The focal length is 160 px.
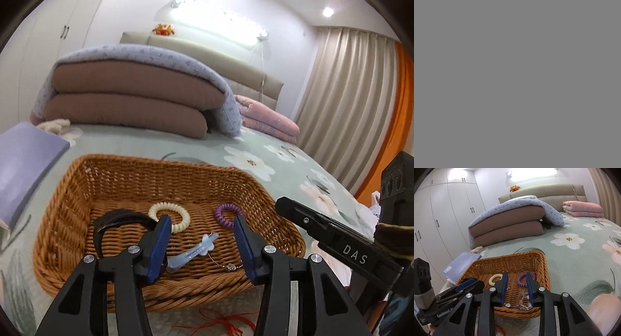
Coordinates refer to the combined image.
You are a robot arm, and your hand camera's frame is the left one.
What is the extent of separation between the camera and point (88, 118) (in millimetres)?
380

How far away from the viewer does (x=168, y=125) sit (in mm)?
491

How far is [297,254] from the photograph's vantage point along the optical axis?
0.149m

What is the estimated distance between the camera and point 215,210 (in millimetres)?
237

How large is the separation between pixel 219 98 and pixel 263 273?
0.564 meters

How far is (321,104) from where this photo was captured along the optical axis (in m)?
1.432

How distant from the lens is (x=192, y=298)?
3.46 inches

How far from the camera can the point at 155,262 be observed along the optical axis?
0.072 metres

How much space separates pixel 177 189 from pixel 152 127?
1.069 ft

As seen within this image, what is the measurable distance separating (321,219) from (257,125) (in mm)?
1183

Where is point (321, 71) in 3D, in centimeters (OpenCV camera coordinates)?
(156.8, -140.1, 133.0)

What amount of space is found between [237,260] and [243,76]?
1748 mm

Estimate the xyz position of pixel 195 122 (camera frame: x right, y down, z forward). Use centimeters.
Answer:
(-3.0, -18.7, 52.2)

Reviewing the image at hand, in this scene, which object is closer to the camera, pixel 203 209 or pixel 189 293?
pixel 189 293

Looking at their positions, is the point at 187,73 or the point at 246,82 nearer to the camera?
the point at 187,73

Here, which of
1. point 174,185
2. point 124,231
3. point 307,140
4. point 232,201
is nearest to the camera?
point 124,231

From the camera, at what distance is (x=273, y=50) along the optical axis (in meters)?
1.385
